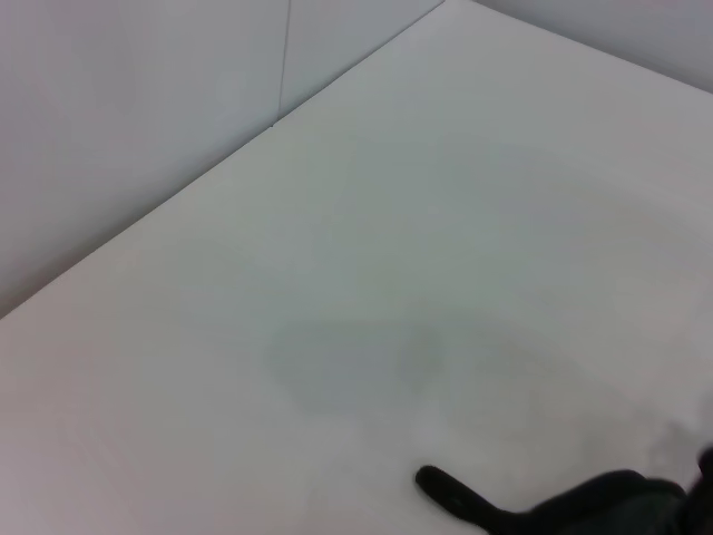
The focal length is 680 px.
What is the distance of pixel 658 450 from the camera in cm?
39.6

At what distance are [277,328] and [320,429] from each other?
2.87 inches

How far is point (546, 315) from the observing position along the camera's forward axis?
0.458 m

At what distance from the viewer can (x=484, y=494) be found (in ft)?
1.176

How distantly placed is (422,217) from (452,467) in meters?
0.205

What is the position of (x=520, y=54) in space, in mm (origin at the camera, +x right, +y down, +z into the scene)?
(183, -231, 730)

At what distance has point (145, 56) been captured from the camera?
395mm

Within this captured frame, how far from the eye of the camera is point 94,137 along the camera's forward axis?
1.290 ft

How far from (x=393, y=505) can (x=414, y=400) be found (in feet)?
0.217

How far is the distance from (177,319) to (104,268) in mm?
62

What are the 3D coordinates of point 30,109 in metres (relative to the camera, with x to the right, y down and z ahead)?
(-0.159, -0.080, 0.343)

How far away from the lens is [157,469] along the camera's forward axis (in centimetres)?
33.9

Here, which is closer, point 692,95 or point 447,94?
point 447,94

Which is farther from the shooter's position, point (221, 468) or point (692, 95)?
point (692, 95)

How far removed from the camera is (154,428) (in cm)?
35.4

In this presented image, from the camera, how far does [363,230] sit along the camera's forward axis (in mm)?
490

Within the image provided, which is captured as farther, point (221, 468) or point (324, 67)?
point (324, 67)
